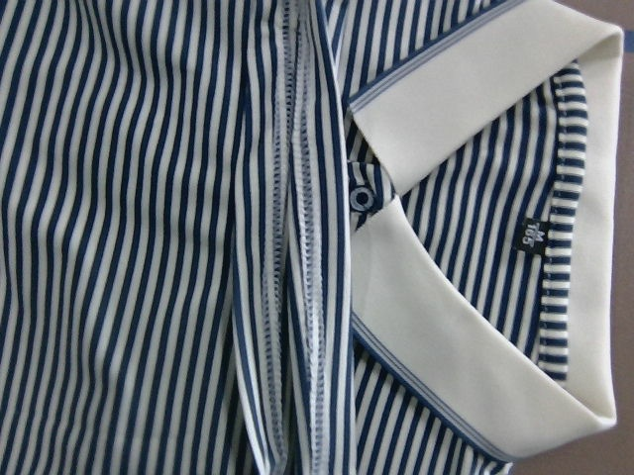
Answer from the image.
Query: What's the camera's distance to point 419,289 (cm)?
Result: 18.5
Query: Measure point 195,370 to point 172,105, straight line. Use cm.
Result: 10.7
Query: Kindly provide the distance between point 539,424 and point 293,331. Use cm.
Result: 10.2
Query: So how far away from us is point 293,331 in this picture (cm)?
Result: 17.7
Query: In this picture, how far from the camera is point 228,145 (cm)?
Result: 18.4
